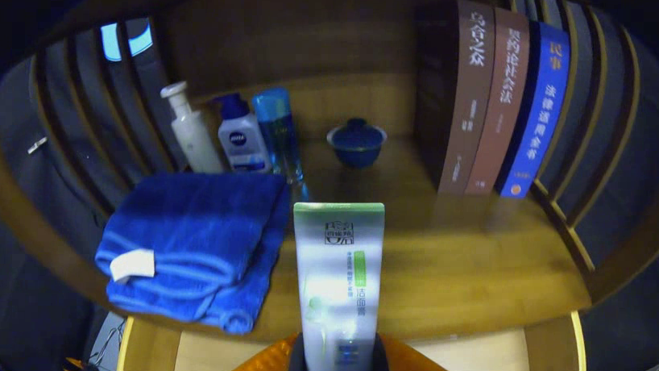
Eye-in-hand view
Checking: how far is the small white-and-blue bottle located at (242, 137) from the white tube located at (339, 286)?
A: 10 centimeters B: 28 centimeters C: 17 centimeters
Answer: B
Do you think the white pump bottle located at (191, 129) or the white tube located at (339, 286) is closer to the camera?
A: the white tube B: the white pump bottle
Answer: A
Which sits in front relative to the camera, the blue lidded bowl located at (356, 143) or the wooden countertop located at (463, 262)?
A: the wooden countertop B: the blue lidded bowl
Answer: A
